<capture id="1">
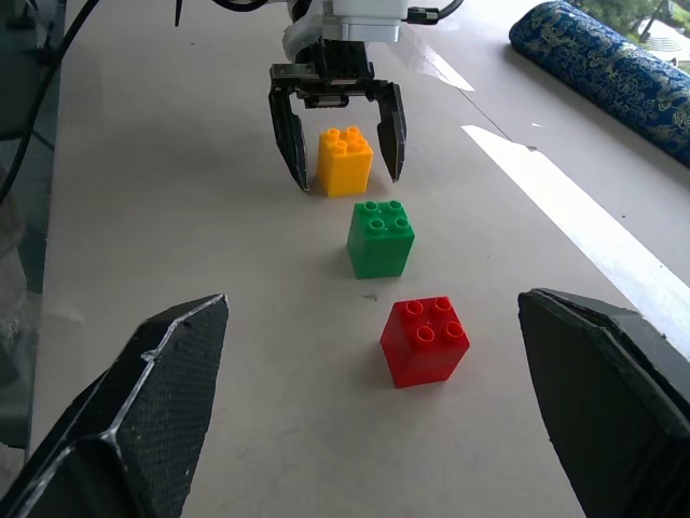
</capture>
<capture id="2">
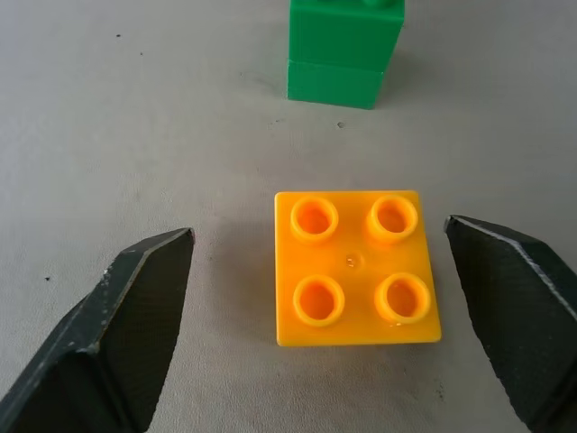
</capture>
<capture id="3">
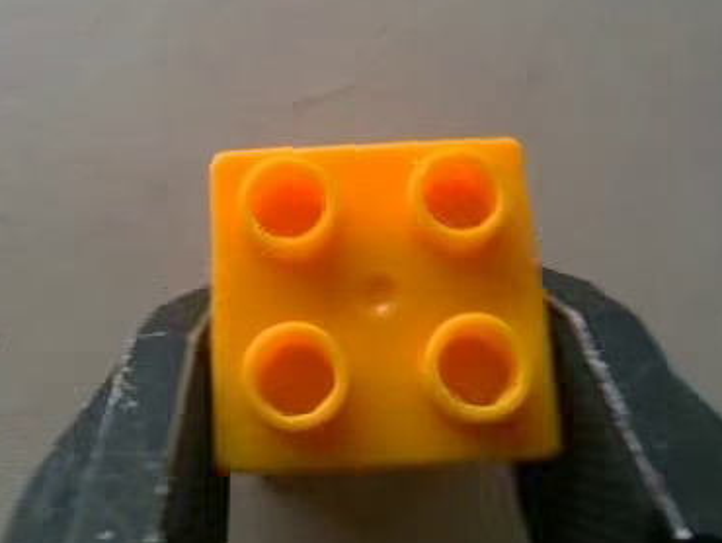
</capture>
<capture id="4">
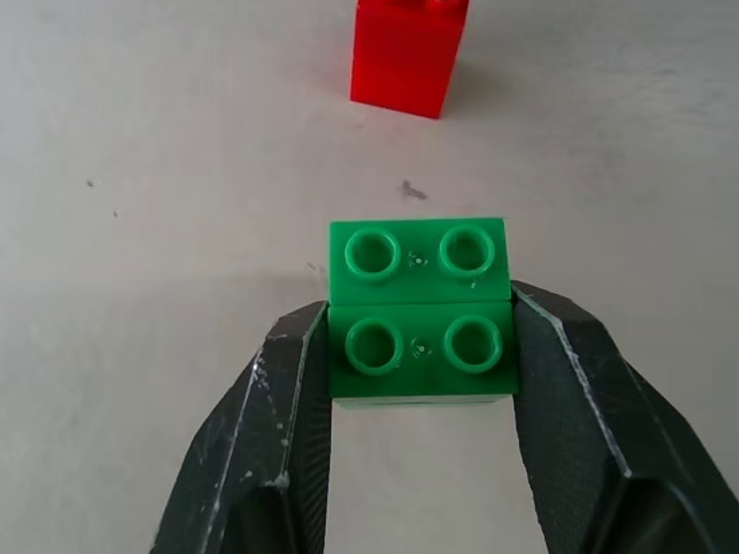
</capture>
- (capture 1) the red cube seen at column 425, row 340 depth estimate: 186mm
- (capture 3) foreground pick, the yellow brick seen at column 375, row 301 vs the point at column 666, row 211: the yellow brick seen at column 375, row 301
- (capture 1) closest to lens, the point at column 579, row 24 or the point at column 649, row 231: the point at column 649, row 231
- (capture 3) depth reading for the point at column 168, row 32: 125mm
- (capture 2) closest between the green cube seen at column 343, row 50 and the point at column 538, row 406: the point at column 538, row 406
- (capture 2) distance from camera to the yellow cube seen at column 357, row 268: 86mm
